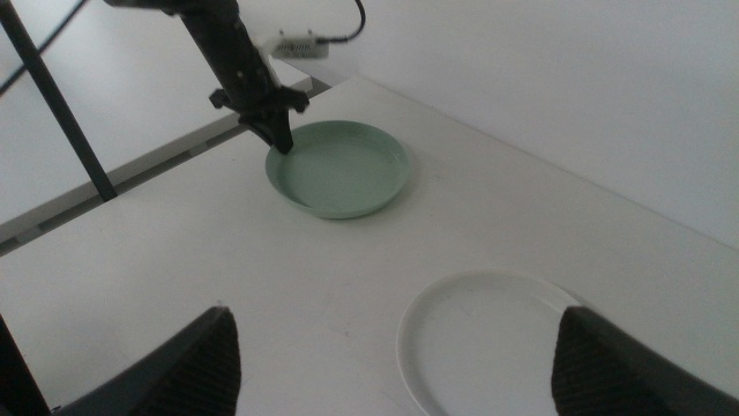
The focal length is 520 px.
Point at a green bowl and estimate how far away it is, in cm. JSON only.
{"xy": [342, 172], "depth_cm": 68.6}
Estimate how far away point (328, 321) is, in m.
0.52
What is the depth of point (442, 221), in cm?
61.2
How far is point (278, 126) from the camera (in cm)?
63.7
